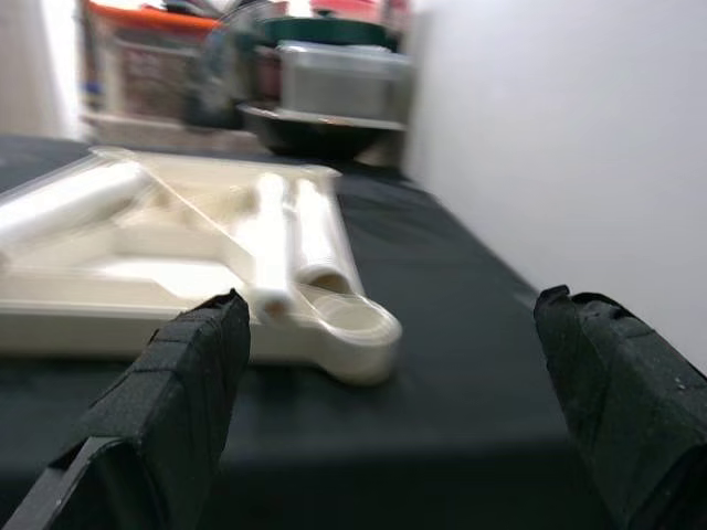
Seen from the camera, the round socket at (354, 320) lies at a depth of thirty-two centimetres.
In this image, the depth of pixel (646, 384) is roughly seven centimetres.
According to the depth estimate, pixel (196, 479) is seven centimetres from the camera.
